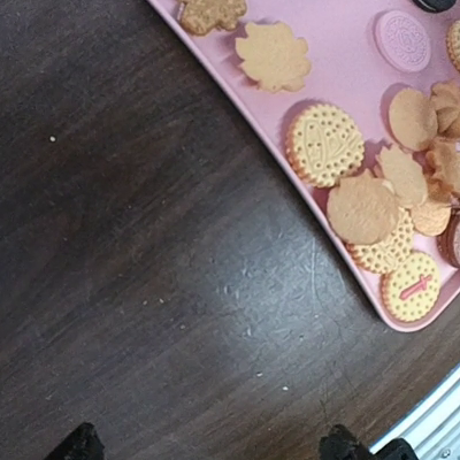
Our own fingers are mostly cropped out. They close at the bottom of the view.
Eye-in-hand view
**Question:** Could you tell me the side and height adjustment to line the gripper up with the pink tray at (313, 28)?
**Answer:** right by 61 millimetres, up by 124 millimetres

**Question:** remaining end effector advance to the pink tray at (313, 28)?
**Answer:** 179 millimetres

